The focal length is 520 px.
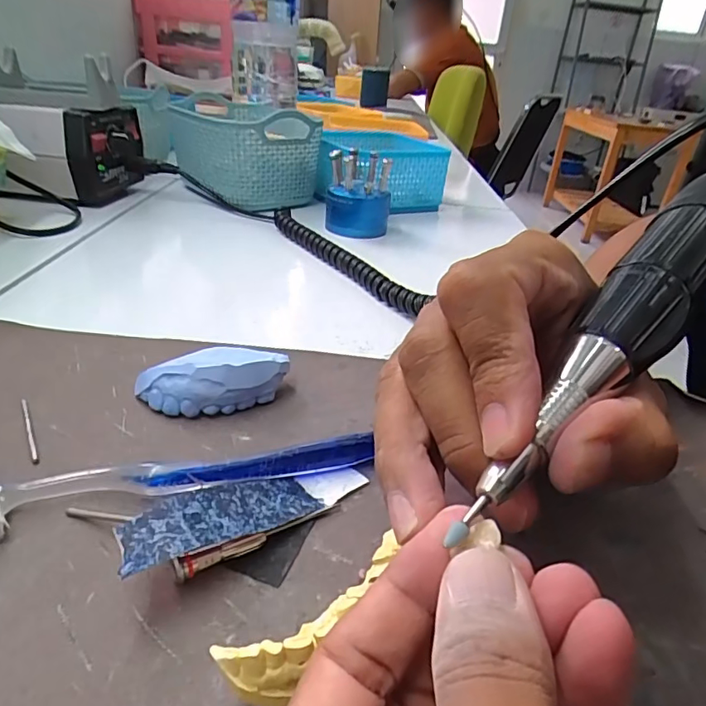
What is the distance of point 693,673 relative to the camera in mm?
151

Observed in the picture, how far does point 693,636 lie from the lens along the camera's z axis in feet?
0.53

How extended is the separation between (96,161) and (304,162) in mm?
192

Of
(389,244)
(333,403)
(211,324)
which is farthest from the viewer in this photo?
(211,324)

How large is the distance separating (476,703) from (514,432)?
0.06 m

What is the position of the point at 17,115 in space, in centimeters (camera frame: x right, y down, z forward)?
(-28.7, -20.4, 44.8)

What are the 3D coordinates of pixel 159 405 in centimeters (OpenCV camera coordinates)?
(-8.5, 2.3, 23.0)

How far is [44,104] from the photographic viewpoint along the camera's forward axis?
1.483 feet

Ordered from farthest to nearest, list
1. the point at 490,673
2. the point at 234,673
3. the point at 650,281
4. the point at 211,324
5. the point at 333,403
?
the point at 211,324 > the point at 333,403 > the point at 650,281 > the point at 234,673 > the point at 490,673

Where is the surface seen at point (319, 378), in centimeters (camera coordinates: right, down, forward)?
(-1.7, 1.3, 26.9)

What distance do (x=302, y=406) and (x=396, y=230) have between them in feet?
1.00

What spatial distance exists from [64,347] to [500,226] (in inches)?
17.56

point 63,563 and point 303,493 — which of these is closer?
point 63,563

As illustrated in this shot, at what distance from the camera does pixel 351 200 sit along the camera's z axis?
1.522 feet

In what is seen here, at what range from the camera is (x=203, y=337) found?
64.9cm

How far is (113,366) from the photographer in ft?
0.86

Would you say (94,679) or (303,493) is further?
(303,493)

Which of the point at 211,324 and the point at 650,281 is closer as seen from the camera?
the point at 650,281

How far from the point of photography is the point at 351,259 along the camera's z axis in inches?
15.31

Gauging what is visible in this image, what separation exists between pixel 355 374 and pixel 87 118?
1.210 ft

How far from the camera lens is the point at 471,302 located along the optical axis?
0.422 ft

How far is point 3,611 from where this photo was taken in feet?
0.49

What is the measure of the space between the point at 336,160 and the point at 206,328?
0.28 meters
